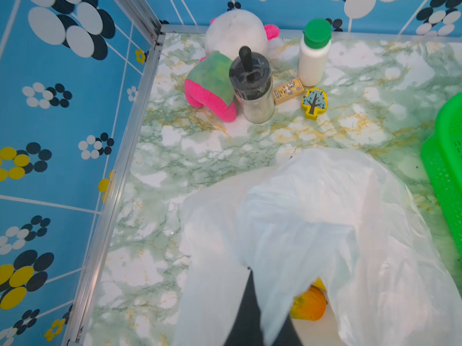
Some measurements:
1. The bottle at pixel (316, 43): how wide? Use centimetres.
That'd be about 4.6 centimetres.
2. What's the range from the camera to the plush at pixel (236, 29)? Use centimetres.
33.8 centimetres.
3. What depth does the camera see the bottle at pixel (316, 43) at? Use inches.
11.6 inches or so.
